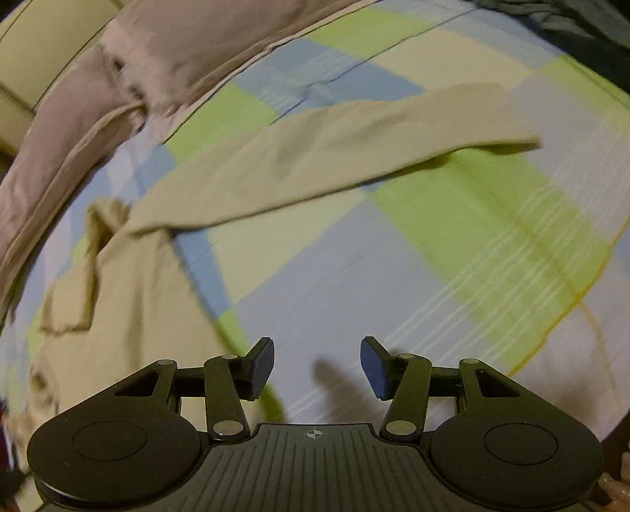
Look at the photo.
The depth of the spot at pixel (246, 146) exceeds that of the spot at pixel (470, 166) by 11 centimeters.
The depth of the spot at pixel (395, 179) exceeds that of the spot at pixel (458, 331) by 5 centimeters.
Seen from the camera, the bedsheet near (452, 244) lies at a depth of 19 centimeters.
The distance between the lens and the spot at pixel (362, 179) is 23 centimeters.
Going straight from the spot at pixel (470, 166) to the bedsheet near (452, 244) covers 7 centimeters.
